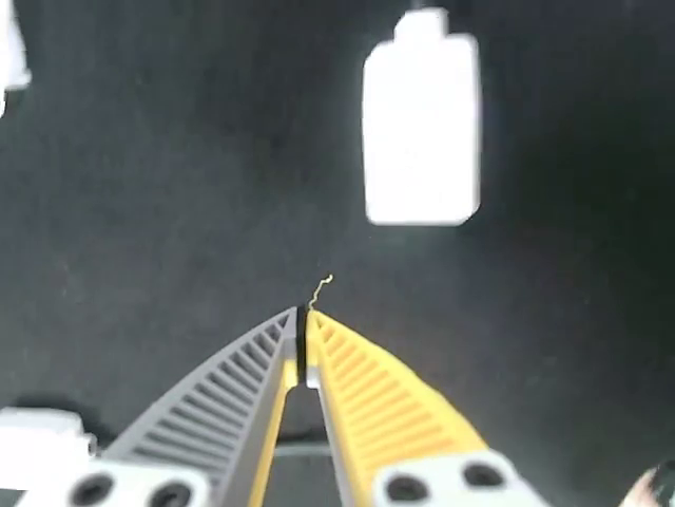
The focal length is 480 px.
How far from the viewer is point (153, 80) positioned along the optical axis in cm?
18.1

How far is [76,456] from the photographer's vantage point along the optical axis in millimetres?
223

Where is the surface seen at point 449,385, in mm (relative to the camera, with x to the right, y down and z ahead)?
(45, 50, 176)

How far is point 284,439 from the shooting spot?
0.202 metres

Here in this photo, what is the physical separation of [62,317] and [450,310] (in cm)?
17.2

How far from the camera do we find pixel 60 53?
18.9 centimetres

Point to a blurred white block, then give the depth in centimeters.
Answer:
(422, 127), 15.9 centimeters

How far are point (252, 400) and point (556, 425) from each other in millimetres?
123

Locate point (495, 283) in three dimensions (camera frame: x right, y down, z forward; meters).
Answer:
(0.057, 0.012, 0.164)

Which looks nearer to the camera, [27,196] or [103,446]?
[27,196]

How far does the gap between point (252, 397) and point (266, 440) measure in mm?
10

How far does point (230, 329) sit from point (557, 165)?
13.4cm

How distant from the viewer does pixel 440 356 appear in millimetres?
175

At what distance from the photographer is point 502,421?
0.570 ft

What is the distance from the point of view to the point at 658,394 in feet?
0.514

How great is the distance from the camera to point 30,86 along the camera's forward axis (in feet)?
0.644

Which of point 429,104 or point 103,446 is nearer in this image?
point 429,104
